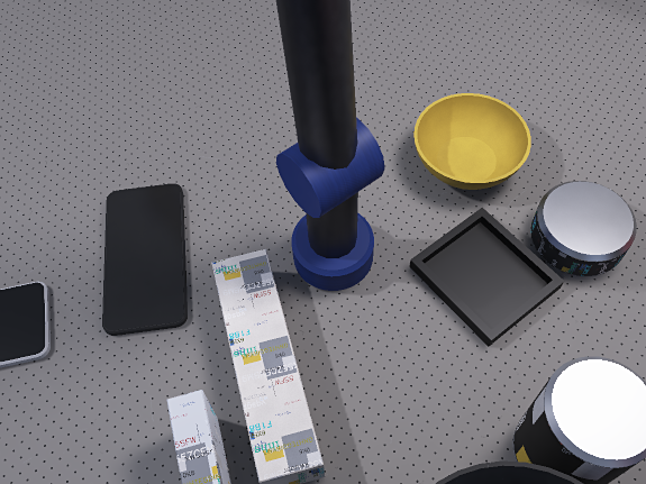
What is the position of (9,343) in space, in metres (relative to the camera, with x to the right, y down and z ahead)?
(-0.271, 0.087, 0.600)

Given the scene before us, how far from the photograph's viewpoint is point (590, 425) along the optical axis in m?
0.448

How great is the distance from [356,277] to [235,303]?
111 mm

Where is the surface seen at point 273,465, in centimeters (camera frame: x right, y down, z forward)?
(-3.6, 16.3, 50.8)

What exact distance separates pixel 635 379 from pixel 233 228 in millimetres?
369

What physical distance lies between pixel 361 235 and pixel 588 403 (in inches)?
9.38

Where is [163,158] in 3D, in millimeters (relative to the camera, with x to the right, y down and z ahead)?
(-163, -85, 710)

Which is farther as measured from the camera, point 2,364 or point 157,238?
point 157,238

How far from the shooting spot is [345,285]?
61.7 cm

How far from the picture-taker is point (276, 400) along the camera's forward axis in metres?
0.533

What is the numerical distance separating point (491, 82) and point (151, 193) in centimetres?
37.6

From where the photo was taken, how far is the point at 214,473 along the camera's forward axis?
1.564ft

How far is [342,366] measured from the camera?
58.9cm

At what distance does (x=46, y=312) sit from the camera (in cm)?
61.5

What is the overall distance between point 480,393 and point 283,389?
16.4cm

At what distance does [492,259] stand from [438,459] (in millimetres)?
188

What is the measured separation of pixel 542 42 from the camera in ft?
2.554

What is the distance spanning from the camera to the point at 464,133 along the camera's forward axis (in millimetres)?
707

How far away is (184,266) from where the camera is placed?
636 millimetres
